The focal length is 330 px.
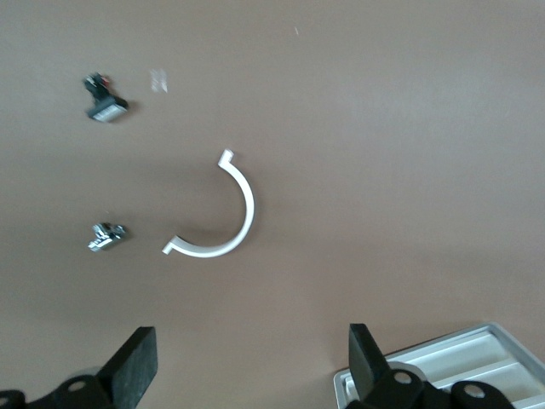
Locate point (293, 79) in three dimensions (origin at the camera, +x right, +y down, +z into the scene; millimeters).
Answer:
(27, -187, 479)

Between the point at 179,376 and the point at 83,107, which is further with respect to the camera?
the point at 179,376

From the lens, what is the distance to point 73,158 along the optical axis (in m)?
0.522

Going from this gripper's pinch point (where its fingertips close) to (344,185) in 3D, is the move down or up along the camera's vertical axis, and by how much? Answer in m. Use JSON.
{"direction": "up", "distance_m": 0.098}

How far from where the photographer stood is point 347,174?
505 millimetres

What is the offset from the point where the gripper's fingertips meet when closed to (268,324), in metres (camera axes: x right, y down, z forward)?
(-0.001, 0.138, 0.404)

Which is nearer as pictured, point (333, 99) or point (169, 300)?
point (333, 99)

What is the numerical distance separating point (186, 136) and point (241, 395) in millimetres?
472

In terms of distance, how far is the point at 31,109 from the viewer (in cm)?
50.8

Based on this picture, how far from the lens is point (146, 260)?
55.4cm

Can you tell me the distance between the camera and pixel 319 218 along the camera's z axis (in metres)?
0.523

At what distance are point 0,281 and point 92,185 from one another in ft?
0.840

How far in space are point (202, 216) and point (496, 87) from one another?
475mm

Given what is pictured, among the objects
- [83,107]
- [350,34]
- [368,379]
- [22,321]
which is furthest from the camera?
[22,321]

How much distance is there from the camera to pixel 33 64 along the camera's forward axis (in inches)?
19.40

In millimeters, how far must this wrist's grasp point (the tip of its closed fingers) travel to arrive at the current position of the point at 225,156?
368

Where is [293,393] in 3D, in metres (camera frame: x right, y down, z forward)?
(0.033, 0.337, 0.597)

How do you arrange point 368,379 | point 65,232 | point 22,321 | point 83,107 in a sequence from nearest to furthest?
1. point 368,379
2. point 83,107
3. point 65,232
4. point 22,321

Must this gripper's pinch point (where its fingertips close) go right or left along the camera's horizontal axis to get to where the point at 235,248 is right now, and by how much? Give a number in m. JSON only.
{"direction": "left", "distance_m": 0.055}

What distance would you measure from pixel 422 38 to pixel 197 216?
0.421m

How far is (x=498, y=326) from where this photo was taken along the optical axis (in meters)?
0.523

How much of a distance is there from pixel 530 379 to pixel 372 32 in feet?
1.719

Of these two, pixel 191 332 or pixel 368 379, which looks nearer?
pixel 368 379

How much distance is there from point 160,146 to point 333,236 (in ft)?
1.002

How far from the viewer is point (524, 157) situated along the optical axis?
485 millimetres

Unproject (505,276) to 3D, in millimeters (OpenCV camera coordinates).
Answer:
(371, 110, 526)

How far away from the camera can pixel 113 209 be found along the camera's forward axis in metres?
0.537
